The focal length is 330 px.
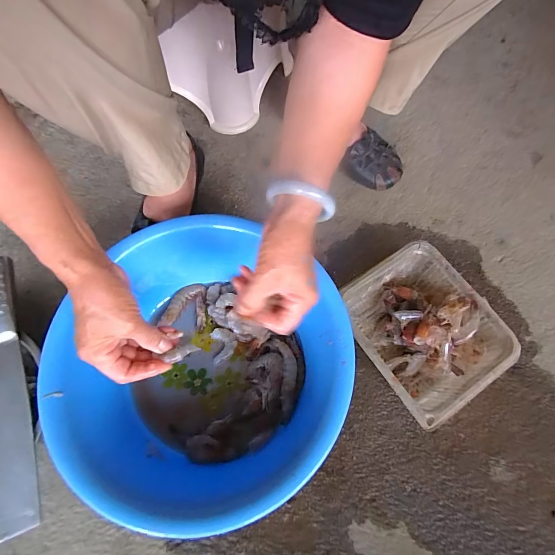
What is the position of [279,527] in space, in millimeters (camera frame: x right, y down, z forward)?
(3, 304, 402)

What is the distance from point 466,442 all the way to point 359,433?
0.14 meters

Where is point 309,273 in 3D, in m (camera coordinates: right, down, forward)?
(0.030, -0.004, 0.308)

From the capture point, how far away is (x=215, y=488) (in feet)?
1.16

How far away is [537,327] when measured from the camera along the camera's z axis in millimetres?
492

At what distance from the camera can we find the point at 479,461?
42.9 centimetres

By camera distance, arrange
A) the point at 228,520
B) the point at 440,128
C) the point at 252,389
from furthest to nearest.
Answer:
the point at 440,128
the point at 252,389
the point at 228,520

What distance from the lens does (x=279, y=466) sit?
1.098 feet

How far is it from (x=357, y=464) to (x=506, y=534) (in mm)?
188

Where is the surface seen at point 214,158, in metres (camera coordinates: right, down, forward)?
(-0.114, -0.217, 0.600)

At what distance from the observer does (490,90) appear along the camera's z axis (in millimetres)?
654

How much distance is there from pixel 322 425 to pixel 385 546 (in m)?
0.20

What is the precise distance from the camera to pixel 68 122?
25.8 cm

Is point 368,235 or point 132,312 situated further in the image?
point 368,235

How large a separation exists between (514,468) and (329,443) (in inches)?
11.19

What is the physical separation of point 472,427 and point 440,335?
13.2 centimetres

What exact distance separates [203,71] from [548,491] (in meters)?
0.77

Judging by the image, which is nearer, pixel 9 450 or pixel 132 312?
pixel 132 312

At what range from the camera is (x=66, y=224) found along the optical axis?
0.996 ft

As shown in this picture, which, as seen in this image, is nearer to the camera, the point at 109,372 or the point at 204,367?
the point at 109,372

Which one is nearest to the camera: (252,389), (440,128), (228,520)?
(228,520)

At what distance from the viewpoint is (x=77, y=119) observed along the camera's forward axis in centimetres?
25.5

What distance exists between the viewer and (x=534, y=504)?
1.349 feet
